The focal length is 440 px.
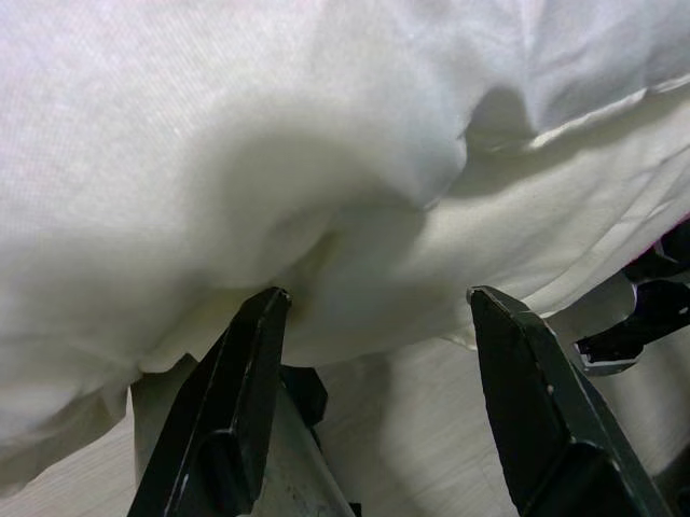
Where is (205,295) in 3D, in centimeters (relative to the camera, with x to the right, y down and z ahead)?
(-2.9, 0.8, 8.8)

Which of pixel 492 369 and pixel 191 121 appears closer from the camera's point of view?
pixel 191 121

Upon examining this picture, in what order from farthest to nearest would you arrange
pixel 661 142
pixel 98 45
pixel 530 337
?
pixel 661 142 > pixel 530 337 > pixel 98 45

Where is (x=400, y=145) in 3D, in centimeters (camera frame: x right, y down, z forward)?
(0.8, -1.7, 6.8)

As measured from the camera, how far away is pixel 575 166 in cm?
11.1

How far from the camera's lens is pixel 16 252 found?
0.064 meters

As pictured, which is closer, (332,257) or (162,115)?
(162,115)

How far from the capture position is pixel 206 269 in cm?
7.9

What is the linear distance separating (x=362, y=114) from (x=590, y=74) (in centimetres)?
4.7

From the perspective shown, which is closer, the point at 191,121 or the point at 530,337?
the point at 191,121

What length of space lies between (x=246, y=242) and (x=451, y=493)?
593 millimetres

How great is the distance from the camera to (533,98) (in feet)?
0.254

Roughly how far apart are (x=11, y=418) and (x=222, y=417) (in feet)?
0.175

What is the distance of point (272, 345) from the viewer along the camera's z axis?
0.304ft

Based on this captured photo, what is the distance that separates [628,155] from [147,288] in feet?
0.407

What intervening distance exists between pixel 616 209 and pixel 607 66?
68 millimetres

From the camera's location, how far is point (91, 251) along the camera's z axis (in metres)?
0.067

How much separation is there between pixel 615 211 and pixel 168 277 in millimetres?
129

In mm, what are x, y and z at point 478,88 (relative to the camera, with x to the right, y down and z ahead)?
(21, -27, 69)

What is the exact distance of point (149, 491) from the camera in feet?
0.204

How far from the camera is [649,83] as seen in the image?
94mm

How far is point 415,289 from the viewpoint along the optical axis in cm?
12.2

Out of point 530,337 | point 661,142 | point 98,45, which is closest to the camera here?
point 98,45
